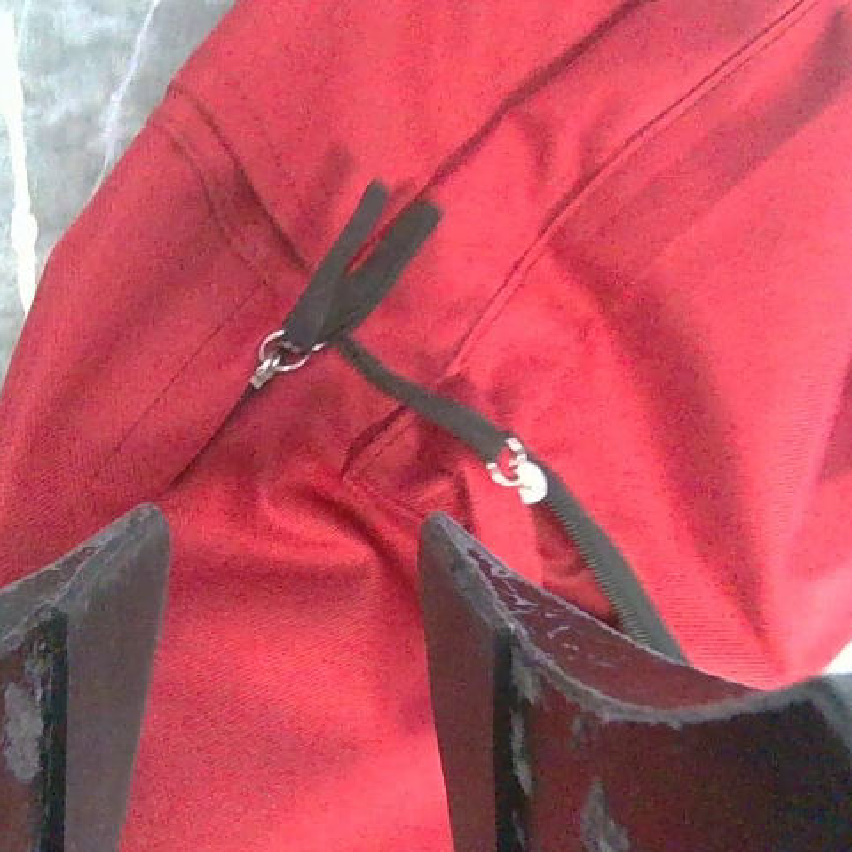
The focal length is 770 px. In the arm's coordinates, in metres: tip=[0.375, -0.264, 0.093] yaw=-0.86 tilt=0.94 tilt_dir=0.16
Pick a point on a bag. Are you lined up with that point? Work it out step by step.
Bag: pixel (542, 220)
Spot straight below the gripper: (187, 481)
Error right in the picture ≈ 0.091 m
Error up in the picture ≈ 0.067 m
Picture right, in the arm's axes = (cos(yaw), sin(yaw)) = (cos(-0.86), sin(-0.86)) = (0.652, -0.758)
Picture up, in the arm's axes = (-sin(yaw), cos(yaw)) = (0.758, 0.652)
Move = error right * picture right + error up * picture up = 0.091 * (0.652, -0.758) + 0.067 * (0.758, 0.652) = (0.110, -0.025) m
Goal = tip + move = (0.375, -0.264) + (0.110, -0.025) = (0.485, -0.289) m
Length of the move = sqrt(0.110^2 + (-0.025)^2) = 0.113 m
Lined up (within 0.02 m)? 0.113 >= 0.02, so no
